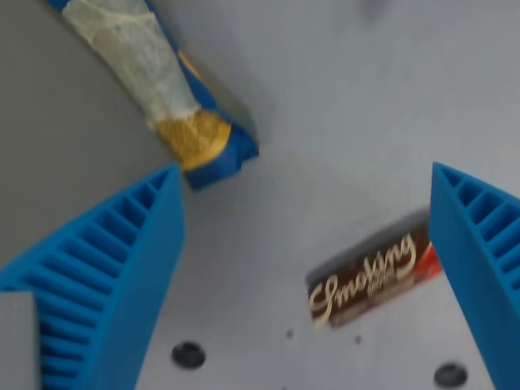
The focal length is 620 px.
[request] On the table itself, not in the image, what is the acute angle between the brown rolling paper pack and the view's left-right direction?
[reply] Approx. 35 deg.
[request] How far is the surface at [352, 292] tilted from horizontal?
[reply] Approx. 53 deg.
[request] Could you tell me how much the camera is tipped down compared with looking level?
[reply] Approx. 66 deg.
